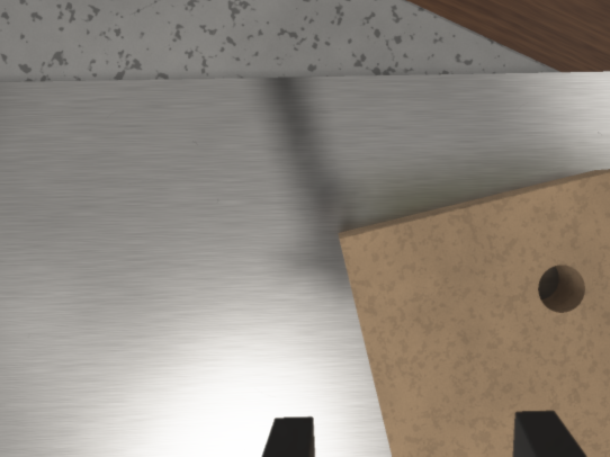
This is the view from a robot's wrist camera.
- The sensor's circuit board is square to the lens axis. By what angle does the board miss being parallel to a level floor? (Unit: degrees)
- Approx. 5°
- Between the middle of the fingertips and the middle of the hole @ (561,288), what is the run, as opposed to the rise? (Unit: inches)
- Approx. 3.5 in
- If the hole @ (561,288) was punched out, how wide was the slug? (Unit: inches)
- Approx. 0.9 in
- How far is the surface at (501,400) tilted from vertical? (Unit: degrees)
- Approx. 90°
